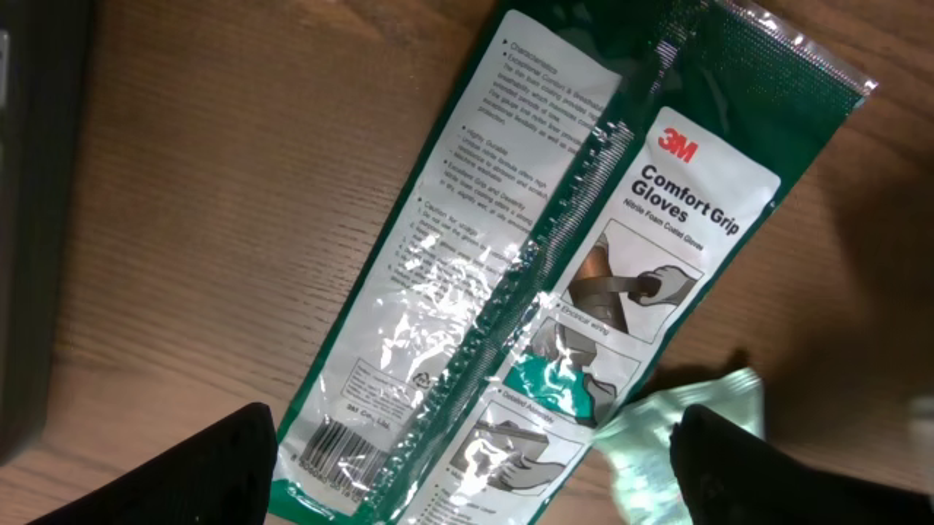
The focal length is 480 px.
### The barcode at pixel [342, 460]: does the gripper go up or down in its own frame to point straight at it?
down

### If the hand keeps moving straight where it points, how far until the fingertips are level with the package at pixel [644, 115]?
115 millimetres

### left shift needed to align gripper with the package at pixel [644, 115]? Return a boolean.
false

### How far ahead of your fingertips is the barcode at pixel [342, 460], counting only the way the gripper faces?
101 millimetres

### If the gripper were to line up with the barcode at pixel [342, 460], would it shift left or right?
left

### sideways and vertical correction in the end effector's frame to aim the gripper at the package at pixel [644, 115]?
right: 66 millimetres, up: 44 millimetres

